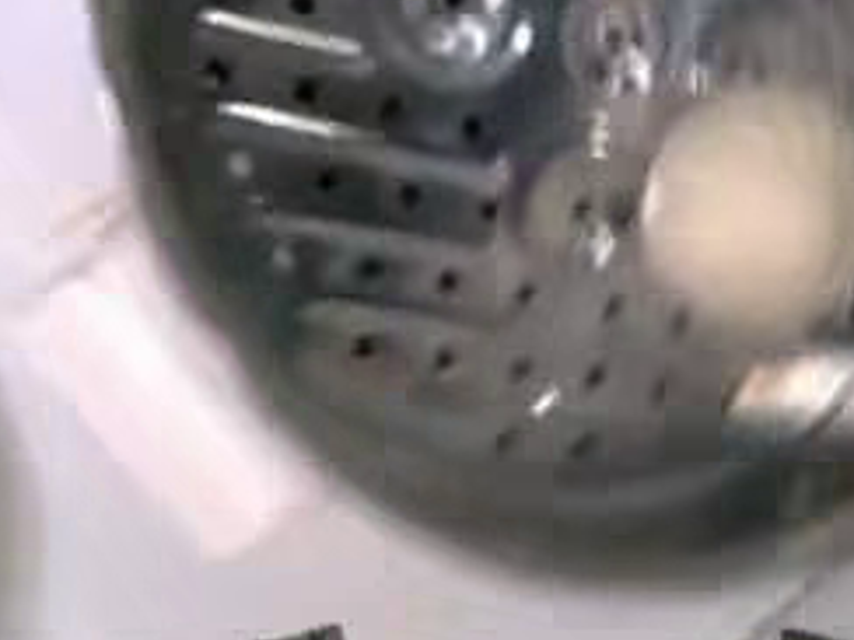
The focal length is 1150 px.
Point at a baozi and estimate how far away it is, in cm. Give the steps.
Position in the image: (761, 204)
Edges: (694, 308), (831, 114)
Size in the image = √((831 − 694)² + (308 − 114)²) = 237 px
True size ≈ 6.8 cm
Depth = focal length × true size / size in the image = 1150 × 6.8 / 237 = 33.0 cm
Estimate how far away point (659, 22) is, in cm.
34.9
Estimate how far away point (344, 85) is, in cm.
32.6
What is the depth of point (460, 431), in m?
0.36
